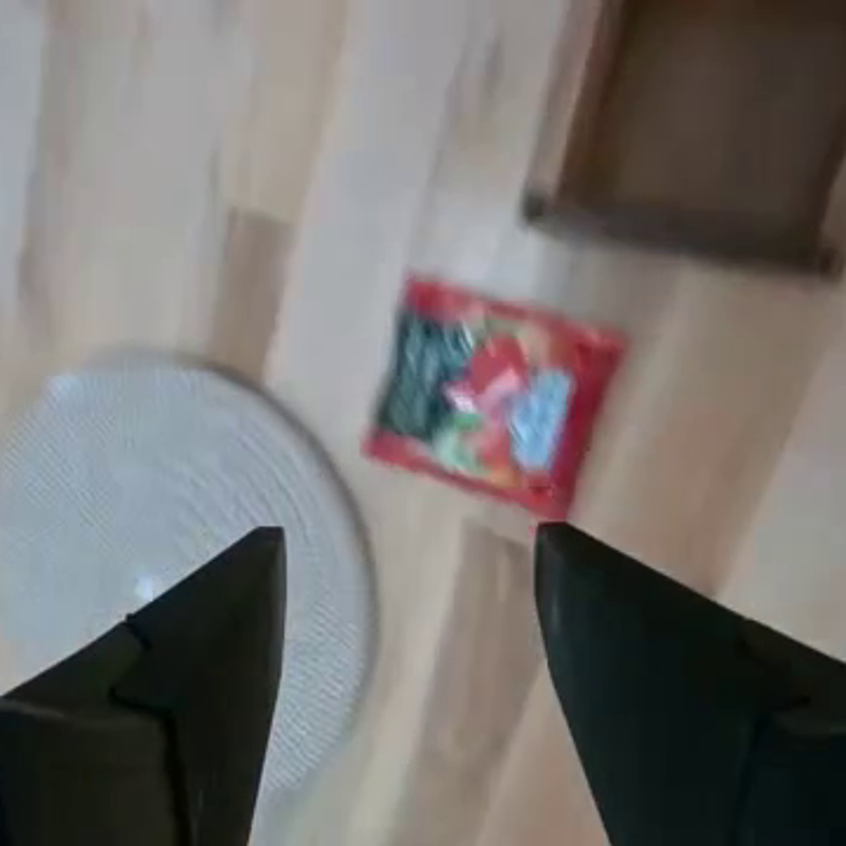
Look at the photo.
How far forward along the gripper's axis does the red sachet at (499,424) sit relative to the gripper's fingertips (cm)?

The red sachet at (499,424) is 14.7 cm ahead.

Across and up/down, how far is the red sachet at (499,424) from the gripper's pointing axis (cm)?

It's 4.1 cm right and 3.0 cm down.

